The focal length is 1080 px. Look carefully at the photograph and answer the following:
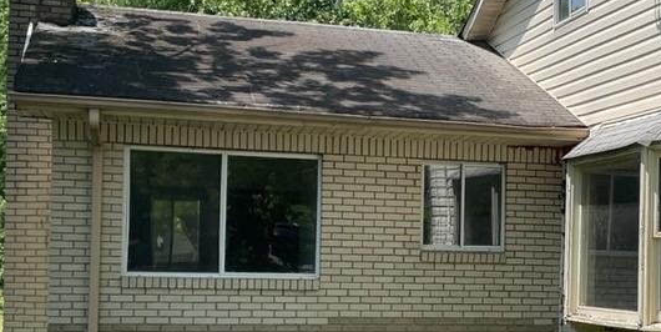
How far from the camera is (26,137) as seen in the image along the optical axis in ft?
37.9

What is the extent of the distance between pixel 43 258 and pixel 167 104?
2.28 metres

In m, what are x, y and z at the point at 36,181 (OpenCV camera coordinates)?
(-2.94, 0.17, 11.49)

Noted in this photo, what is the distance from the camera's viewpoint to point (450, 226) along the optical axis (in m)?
11.5

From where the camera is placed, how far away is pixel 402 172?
448 inches

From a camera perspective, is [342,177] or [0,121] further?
[0,121]

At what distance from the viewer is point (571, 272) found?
34.3 ft

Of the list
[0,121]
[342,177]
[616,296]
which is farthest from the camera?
[0,121]

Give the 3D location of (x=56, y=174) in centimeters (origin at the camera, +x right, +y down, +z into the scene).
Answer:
(-256, 8, 1069)

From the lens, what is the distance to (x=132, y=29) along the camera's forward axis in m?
12.8

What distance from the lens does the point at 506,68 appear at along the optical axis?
1353 centimetres

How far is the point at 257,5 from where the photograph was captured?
87.4 ft

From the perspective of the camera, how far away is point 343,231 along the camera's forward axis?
1120 centimetres

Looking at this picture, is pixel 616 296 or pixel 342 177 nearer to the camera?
pixel 616 296

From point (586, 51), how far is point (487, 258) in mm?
2467

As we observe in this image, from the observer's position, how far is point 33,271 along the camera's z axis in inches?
446

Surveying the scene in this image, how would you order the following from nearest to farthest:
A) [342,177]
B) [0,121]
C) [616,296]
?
[616,296] < [342,177] < [0,121]

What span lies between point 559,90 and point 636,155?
2.96 metres

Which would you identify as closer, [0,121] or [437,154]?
[437,154]

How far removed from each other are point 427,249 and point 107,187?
10.7 feet

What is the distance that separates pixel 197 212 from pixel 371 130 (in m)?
1.89

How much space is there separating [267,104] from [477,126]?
6.84 feet

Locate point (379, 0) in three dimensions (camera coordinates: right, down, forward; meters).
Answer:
(1.21, -3.97, 26.27)
